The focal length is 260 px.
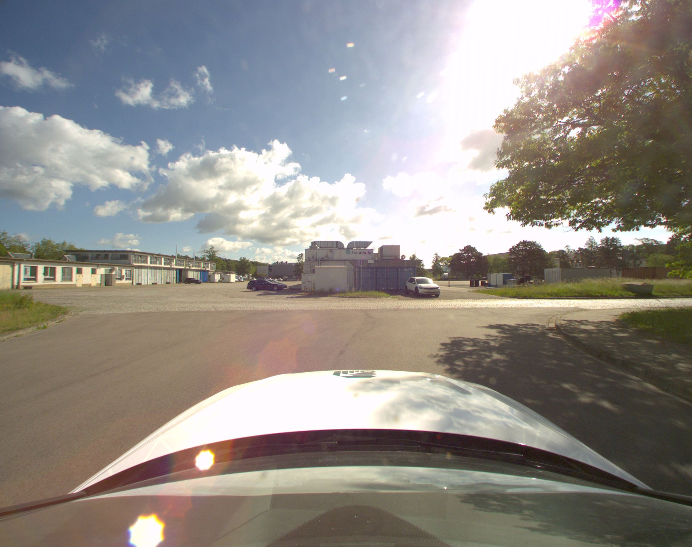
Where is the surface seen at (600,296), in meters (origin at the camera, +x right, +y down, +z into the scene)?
(19.56, 1.91, 20.34)

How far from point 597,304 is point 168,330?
2072 cm

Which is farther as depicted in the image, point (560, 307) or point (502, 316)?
point (560, 307)

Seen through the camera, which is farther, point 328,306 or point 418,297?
point 418,297

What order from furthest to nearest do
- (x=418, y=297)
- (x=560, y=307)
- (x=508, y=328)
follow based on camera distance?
1. (x=418, y=297)
2. (x=560, y=307)
3. (x=508, y=328)

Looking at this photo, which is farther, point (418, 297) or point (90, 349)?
point (418, 297)

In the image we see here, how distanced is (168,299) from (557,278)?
3890 centimetres

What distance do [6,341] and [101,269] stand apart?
55.7 metres

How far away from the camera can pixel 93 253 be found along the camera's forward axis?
54.6 m

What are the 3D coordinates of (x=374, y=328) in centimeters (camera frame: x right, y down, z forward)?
(68, 161, 742)

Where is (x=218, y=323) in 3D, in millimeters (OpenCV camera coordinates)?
(-4524, 1732, 8865)

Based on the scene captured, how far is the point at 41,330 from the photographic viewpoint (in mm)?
8288

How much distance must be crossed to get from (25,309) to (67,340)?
7936 millimetres

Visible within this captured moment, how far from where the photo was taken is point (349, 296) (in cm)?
2164

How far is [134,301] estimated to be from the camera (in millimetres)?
18851

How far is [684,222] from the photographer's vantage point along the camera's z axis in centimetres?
979

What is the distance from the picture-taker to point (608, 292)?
20.9m

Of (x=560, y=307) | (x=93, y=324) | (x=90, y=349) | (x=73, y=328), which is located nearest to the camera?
(x=90, y=349)

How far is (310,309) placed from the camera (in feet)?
42.5

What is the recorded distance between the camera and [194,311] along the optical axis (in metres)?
12.1

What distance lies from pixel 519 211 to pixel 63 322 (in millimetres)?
17341

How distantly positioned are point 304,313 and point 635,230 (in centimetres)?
1355

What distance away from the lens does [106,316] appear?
36.2 feet
